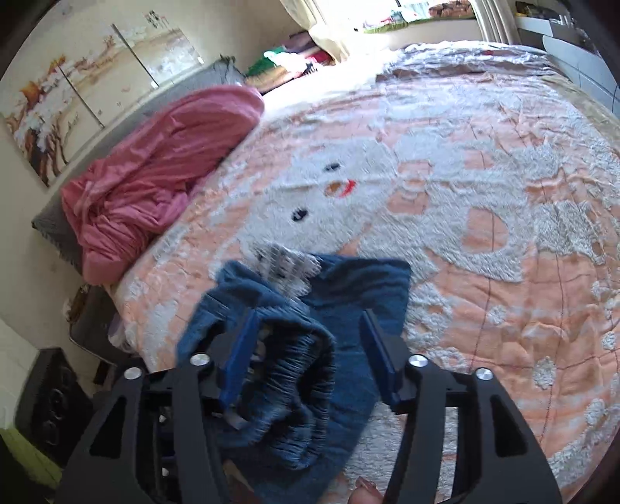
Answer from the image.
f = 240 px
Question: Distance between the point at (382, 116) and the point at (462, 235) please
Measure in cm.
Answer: Approx. 37.2 centimetres.

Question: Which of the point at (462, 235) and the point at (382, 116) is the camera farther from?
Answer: The point at (382, 116).

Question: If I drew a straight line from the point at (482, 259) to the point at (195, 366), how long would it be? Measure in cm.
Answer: Approx. 22.1 centimetres.

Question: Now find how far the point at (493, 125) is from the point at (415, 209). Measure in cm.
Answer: Approx. 23.9 centimetres.

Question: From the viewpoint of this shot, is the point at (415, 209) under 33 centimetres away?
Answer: Yes.

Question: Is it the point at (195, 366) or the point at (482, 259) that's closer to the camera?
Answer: The point at (195, 366).

